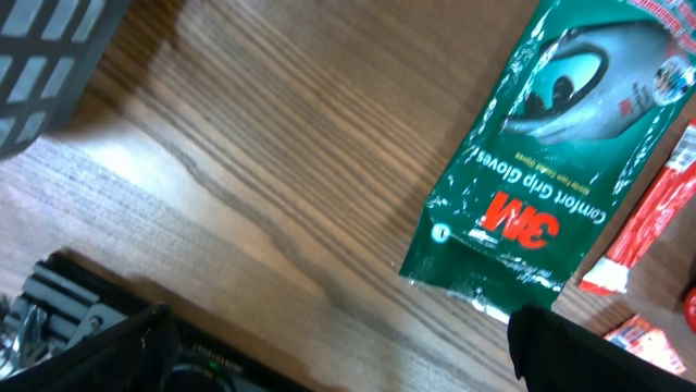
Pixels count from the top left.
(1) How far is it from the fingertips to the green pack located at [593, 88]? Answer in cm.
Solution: roughly 24.1 centimetres
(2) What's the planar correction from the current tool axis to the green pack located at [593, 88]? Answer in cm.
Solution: 16.5 centimetres to the right / 3.4 centimetres up
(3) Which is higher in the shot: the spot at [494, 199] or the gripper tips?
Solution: the spot at [494, 199]
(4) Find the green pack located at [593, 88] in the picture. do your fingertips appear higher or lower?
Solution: lower
